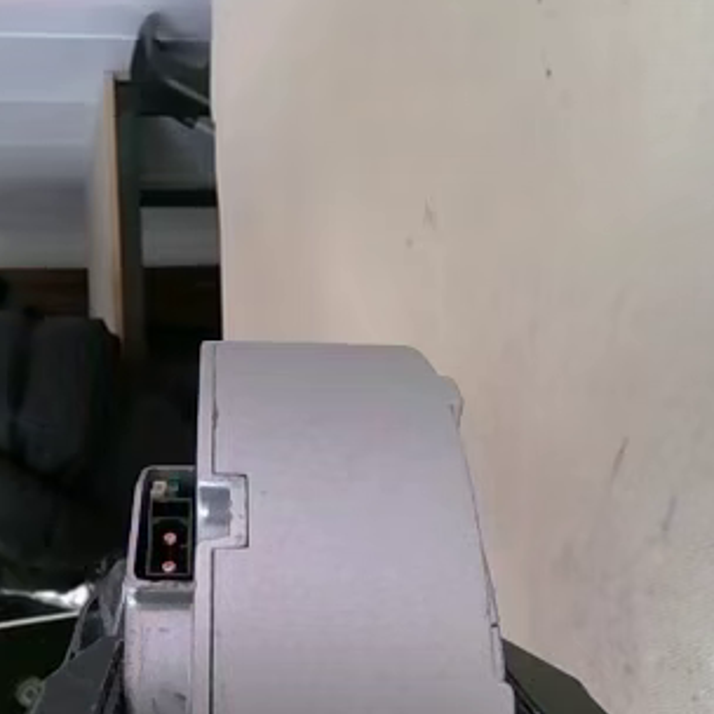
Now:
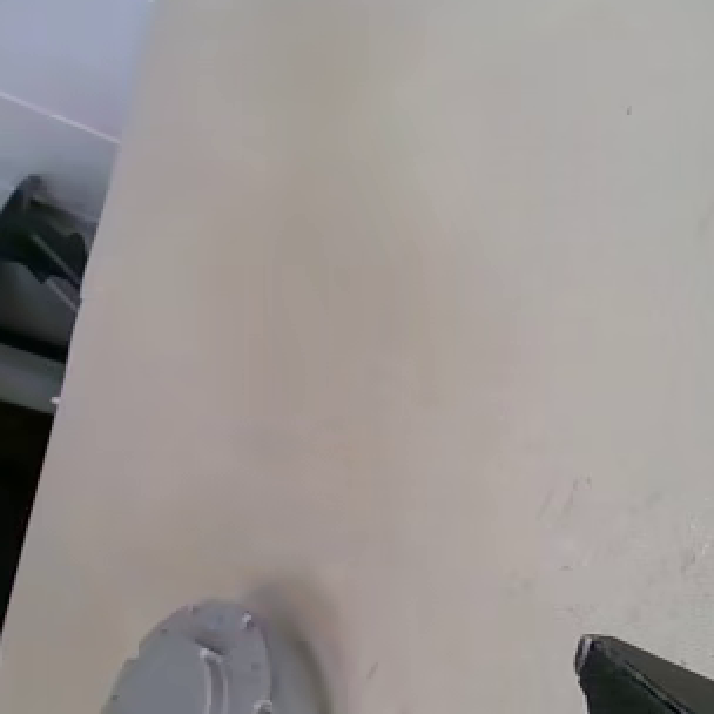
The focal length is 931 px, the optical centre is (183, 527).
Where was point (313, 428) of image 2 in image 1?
[477, 198]
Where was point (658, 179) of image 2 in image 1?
out of view
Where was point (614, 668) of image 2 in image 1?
on the gripper
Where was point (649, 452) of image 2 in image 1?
out of view
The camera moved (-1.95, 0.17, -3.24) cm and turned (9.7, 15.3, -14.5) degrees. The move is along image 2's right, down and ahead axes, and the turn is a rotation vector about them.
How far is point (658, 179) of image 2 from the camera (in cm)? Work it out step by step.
Match in image 1: out of view, so can't triangulate
Depth by eye ≈ 20.6 cm
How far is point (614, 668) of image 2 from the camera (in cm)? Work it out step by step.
Match in image 1: it moves with the camera, so can't triangulate
Depth by eye ≈ 9.7 cm
